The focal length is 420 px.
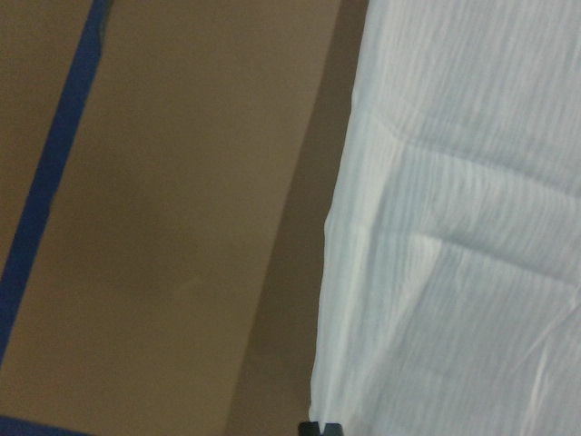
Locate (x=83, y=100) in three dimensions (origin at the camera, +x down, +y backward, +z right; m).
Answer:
(-0.049, -0.172, -0.085)

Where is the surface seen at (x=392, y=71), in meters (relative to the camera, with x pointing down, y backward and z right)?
(-0.067, -0.189, 0.046)

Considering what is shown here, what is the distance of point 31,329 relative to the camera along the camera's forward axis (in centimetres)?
17.1

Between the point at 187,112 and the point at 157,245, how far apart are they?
0.189ft

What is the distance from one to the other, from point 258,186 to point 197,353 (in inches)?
3.00

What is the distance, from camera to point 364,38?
0.617ft

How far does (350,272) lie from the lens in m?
0.19

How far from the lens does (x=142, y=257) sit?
176 millimetres

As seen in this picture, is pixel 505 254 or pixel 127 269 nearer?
pixel 127 269

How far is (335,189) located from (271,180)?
2.8 cm

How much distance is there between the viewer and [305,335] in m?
0.19

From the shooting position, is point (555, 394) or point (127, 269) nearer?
point (127, 269)

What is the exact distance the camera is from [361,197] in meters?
0.19

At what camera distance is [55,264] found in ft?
0.56

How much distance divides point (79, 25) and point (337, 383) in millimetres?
185

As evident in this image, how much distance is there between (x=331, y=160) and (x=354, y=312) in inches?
2.68

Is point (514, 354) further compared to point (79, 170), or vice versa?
point (514, 354)

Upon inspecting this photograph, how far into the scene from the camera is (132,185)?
0.576 feet

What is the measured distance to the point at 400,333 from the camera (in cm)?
19.1

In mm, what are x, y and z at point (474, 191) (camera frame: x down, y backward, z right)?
(-14, -197, 86)

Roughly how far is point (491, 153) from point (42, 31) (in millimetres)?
202
